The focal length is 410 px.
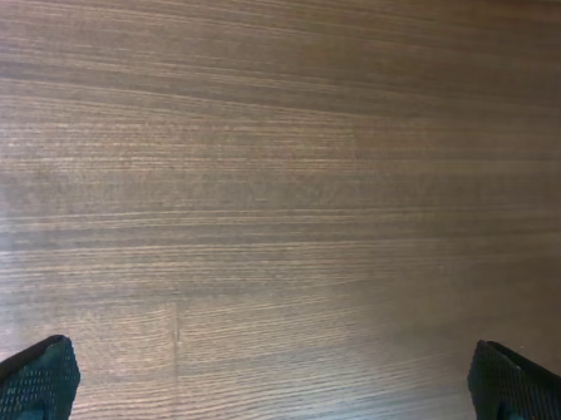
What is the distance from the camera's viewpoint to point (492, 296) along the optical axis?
1.310 ft

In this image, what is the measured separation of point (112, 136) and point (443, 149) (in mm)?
308

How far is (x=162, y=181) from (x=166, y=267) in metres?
0.068

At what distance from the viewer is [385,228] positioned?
375 millimetres

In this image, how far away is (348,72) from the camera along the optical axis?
387 millimetres

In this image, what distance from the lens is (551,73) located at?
0.465 m

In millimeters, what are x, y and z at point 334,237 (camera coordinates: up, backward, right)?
(-24, -359, 47)

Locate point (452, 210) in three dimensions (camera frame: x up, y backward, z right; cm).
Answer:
(0.0, -39.9, 16.8)

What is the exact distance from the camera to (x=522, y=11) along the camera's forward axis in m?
0.466

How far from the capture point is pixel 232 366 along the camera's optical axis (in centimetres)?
31.9

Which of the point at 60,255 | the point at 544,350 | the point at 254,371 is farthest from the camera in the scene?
the point at 544,350

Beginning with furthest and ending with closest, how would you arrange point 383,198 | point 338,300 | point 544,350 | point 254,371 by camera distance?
point 544,350
point 383,198
point 338,300
point 254,371

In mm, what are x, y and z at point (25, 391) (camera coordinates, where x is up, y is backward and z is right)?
(-34, -75, -48)

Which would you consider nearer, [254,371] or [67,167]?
[67,167]

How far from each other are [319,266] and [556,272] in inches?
10.48

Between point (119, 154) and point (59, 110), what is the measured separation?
5.5 centimetres

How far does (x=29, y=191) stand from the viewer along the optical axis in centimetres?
29.3

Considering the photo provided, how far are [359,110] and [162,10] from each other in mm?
195

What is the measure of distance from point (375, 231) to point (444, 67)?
19.3 cm

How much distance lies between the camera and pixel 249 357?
324mm

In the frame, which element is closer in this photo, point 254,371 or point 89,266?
point 89,266

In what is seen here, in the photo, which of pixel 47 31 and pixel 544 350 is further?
pixel 544 350

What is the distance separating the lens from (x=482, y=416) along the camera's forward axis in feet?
0.299
